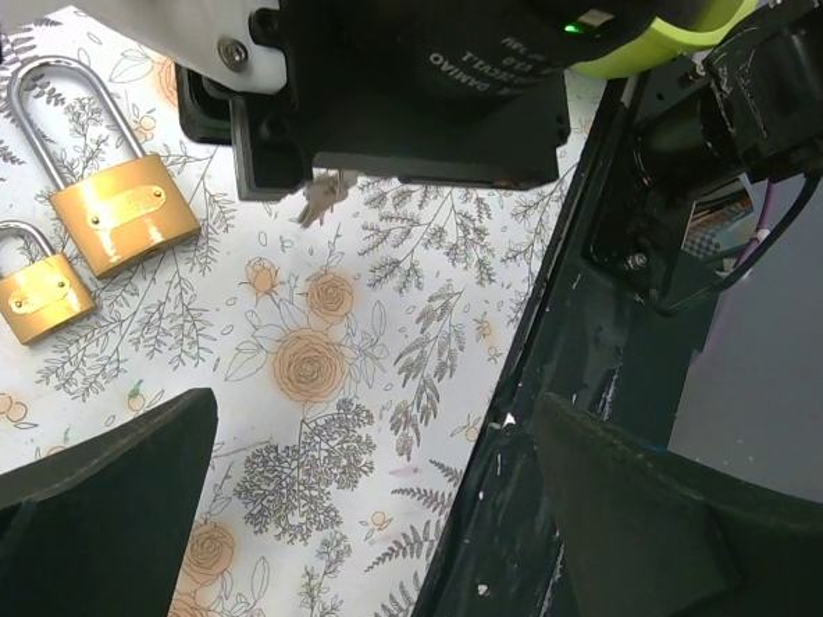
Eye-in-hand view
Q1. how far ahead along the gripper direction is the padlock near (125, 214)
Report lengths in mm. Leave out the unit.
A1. 133

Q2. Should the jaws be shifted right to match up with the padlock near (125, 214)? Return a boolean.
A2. False

